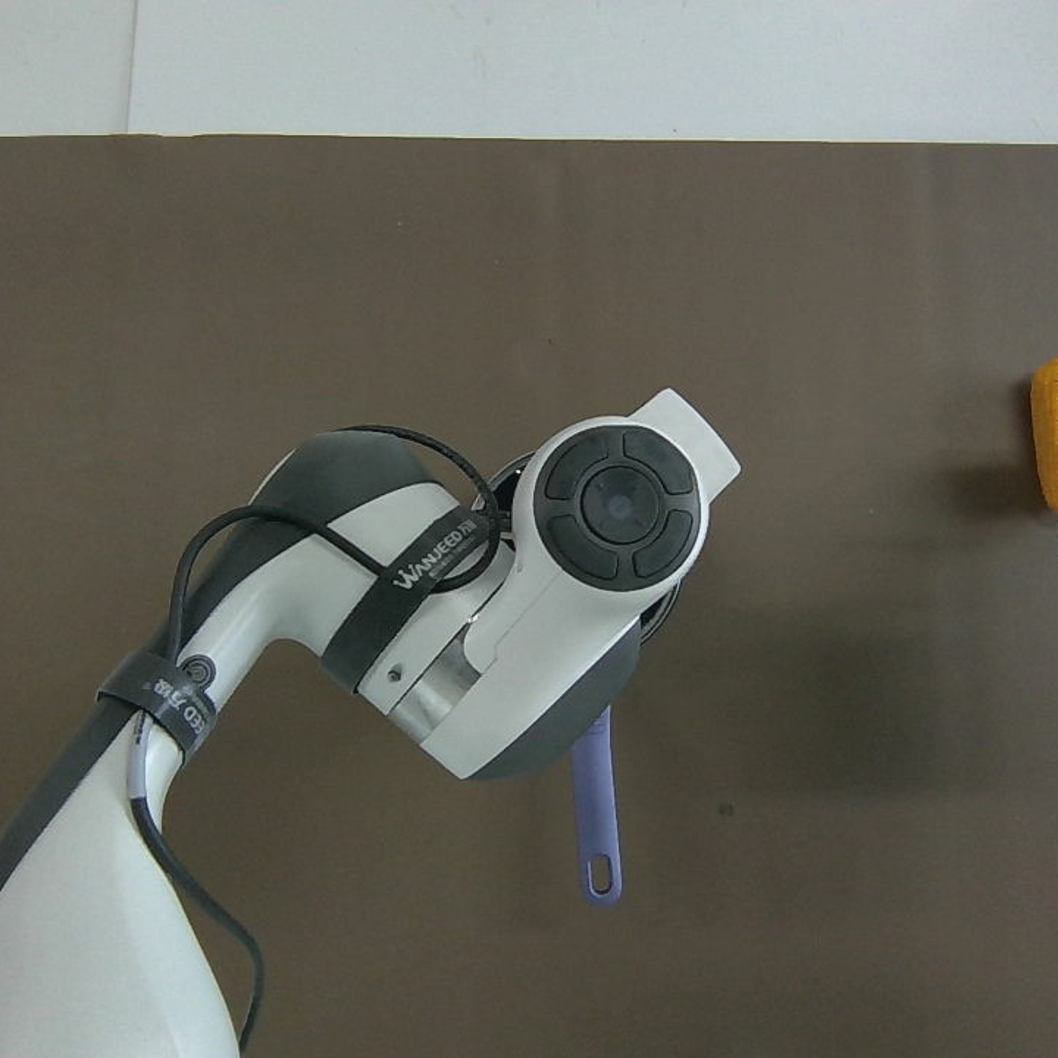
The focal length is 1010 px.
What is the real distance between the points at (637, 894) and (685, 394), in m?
0.43
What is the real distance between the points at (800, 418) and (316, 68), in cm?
55.4
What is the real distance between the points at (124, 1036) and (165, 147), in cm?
81.2
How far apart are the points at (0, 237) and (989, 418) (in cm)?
90.8
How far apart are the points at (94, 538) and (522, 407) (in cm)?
38.5
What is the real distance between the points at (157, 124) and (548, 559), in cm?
74.0
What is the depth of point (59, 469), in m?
0.88
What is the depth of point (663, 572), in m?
0.41
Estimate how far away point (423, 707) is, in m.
0.44
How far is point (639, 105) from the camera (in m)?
0.94
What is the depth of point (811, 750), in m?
0.86
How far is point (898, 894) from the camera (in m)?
0.85
